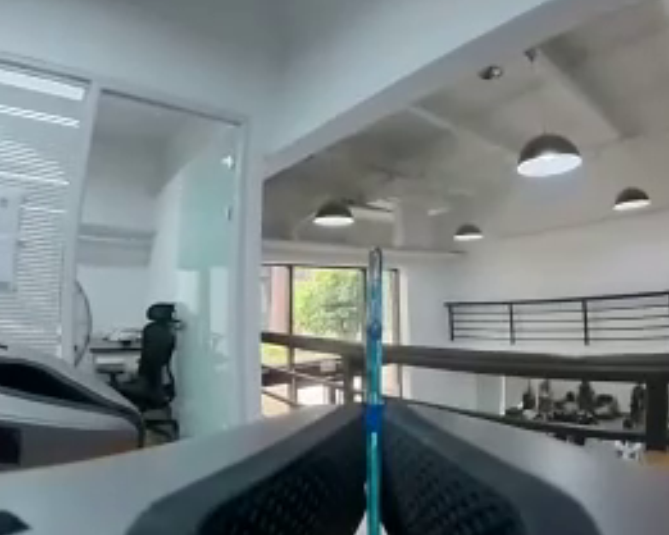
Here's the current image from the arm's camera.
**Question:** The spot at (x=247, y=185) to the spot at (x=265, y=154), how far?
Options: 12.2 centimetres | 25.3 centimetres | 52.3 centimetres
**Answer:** 25.3 centimetres

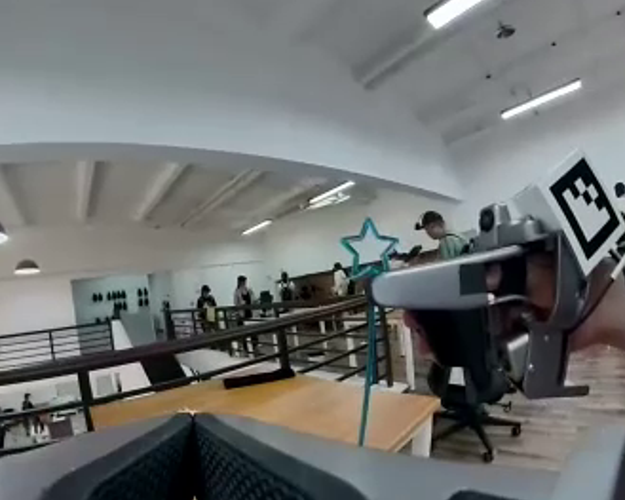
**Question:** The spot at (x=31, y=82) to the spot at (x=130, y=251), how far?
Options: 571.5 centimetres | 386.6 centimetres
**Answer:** 571.5 centimetres

